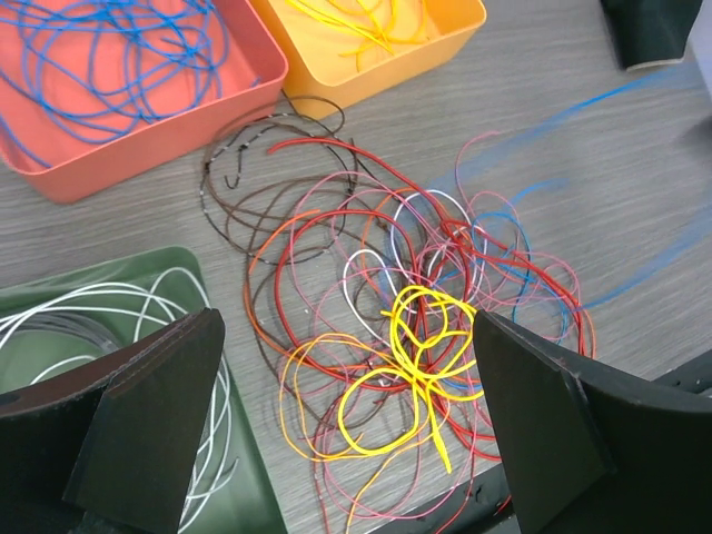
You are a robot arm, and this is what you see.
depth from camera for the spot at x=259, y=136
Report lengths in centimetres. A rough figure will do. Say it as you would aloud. thirty-five centimetres
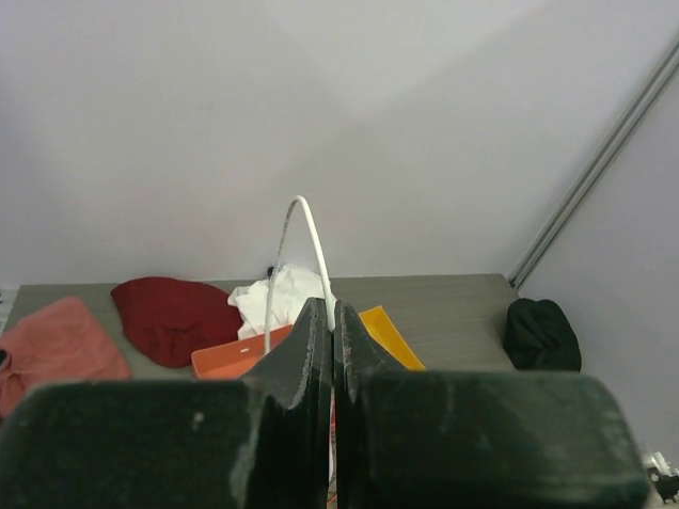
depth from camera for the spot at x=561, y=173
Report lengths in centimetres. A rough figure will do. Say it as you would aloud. ninety-two centimetres
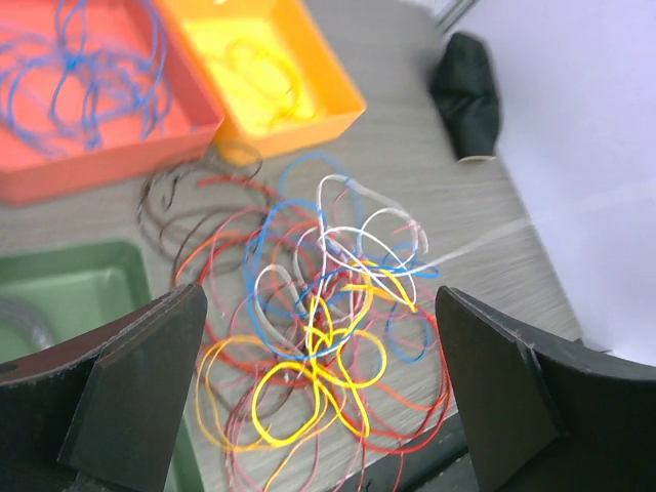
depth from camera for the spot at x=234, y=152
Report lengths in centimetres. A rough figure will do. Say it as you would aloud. forty centimetres
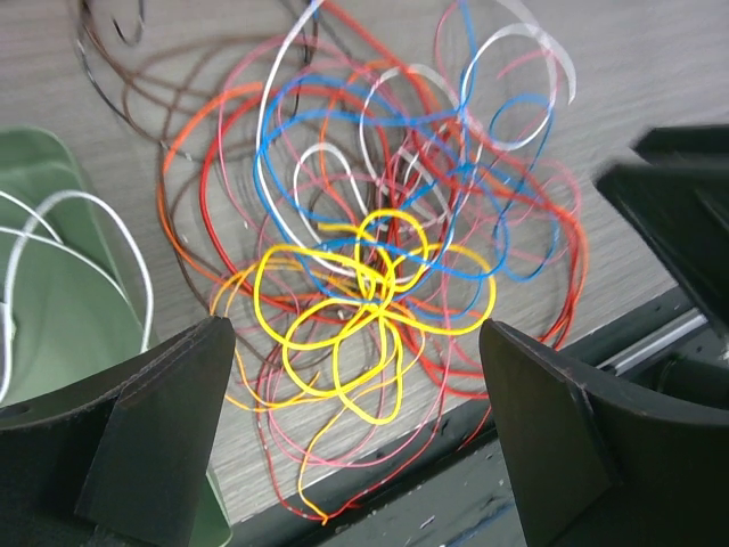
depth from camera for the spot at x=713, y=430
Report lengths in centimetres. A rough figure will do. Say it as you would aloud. five centimetres
